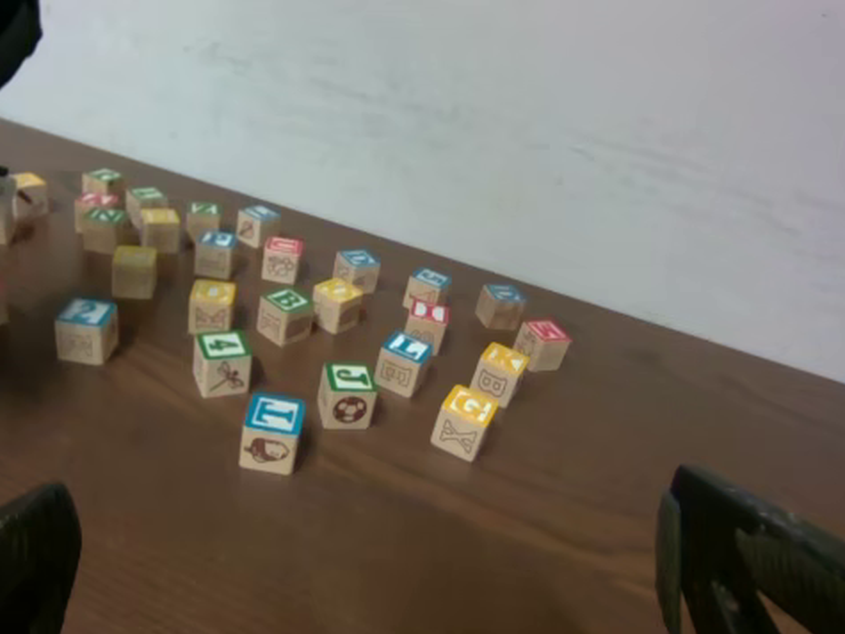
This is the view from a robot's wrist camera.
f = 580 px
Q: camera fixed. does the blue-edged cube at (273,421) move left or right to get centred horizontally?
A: right
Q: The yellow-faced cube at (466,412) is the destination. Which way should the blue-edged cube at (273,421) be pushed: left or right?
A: right
